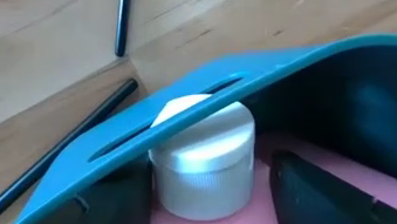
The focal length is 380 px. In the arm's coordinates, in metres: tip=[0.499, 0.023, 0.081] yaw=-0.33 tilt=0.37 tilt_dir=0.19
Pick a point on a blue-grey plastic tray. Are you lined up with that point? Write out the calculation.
Blue-grey plastic tray: pixel (383, 88)
Where the gripper would land: (209, 168)
Gap right in the image ≈ 0.059 m
Gap up in the image ≈ 0.021 m
Image right, in the arm's axes = (cos(yaw), sin(yaw)) = (cos(-0.33), sin(-0.33)) = (0.946, -0.324)
Image up, in the arm's axes = (-sin(yaw), cos(yaw)) = (0.324, 0.946)
Move = gap right * image right + gap up * image up = 0.059 * (0.946, -0.324) + 0.021 * (0.324, 0.946) = (0.063, 0.001) m
New position = tip + move = (0.499, 0.023) + (0.063, 0.001) = (0.562, 0.024) m
Distance to move = sqrt(0.063^2 + 0.001^2) = 0.063 m
Lined up (within 0.02 m)? 0.063 >= 0.02, so no
